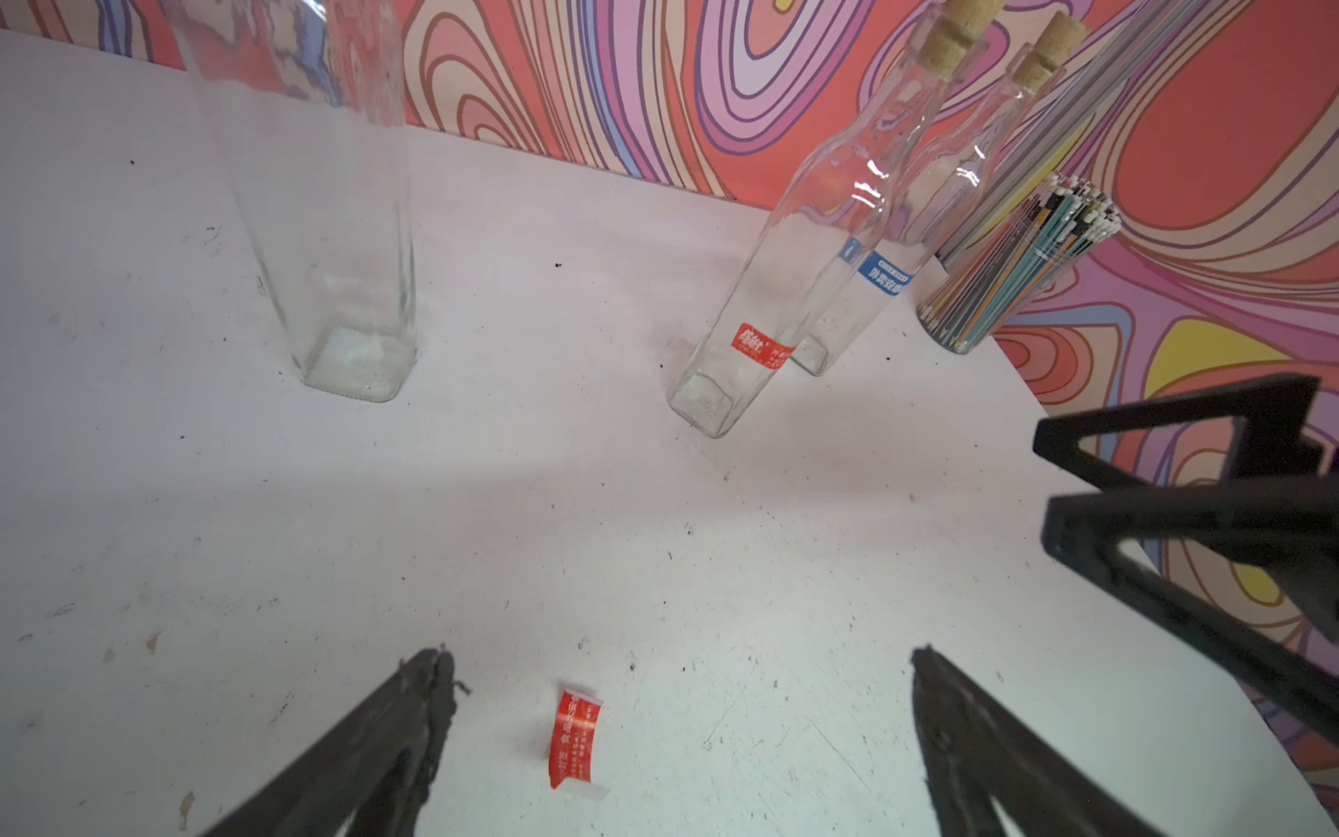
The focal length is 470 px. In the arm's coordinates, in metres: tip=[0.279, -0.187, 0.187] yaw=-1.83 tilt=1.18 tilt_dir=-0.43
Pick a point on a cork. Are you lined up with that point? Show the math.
Cork: at (1062, 39)
Where the gripper would land if lowered straight down: (527, 754)
Error right in the picture ≈ 0.198 m
Error up in the picture ≈ 0.305 m
Picture right, in the arm's axes = (cos(yaw), sin(yaw)) = (cos(-1.83), sin(-1.83)) = (-0.256, -0.967)
Picture up, in the arm's axes = (-sin(yaw), cos(yaw)) = (0.967, -0.256)
Move = error right × picture right + error up × picture up = 0.198 × (-0.256, -0.967) + 0.305 × (0.967, -0.256) = (0.244, -0.270) m
New position = tip + move = (0.279, -0.187) + (0.244, -0.270) = (0.523, -0.457) m
Length of the move = √(0.244² + (-0.270)²) = 0.364 m
Lined up (within 0.02 m)? 0.364 ≥ 0.02, so no
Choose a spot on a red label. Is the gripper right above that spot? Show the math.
Red label: at (755, 344)
Where the gripper would land if lowered straight down: (527, 754)
Error right in the picture ≈ 0.085 m
Error up in the picture ≈ 0.192 m
Picture right, in the arm's axes = (cos(yaw), sin(yaw)) = (cos(-1.83), sin(-1.83)) = (-0.256, -0.967)
Picture up, in the arm's axes = (-sin(yaw), cos(yaw)) = (0.967, -0.256)
Move = error right × picture right + error up × picture up = 0.085 × (-0.256, -0.967) + 0.192 × (0.967, -0.256) = (0.164, -0.131) m
New position = tip + move = (0.279, -0.187) + (0.164, -0.131) = (0.443, -0.318) m
Length of the move = √(0.164² + (-0.131)²) = 0.210 m
Lined up (within 0.02 m)? 0.210 ≥ 0.02, so no
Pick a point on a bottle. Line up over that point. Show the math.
Bottle: at (825, 222)
Where the gripper would land if lowered straight down: (527, 754)
Error right in the picture ≈ 0.081 m
Error up in the picture ≈ 0.201 m
Picture right, in the arm's axes = (cos(yaw), sin(yaw)) = (cos(-1.83), sin(-1.83)) = (-0.256, -0.967)
Picture up, in the arm's axes = (-sin(yaw), cos(yaw)) = (0.967, -0.256)
Move = error right × picture right + error up × picture up = 0.081 × (-0.256, -0.967) + 0.201 × (0.967, -0.256) = (0.174, -0.130) m
New position = tip + move = (0.279, -0.187) + (0.174, -0.130) = (0.453, -0.317) m
Length of the move = √(0.174² + (-0.130)²) = 0.217 m
Already lined up (within 0.02 m)? 0.217 ≥ 0.02, so no
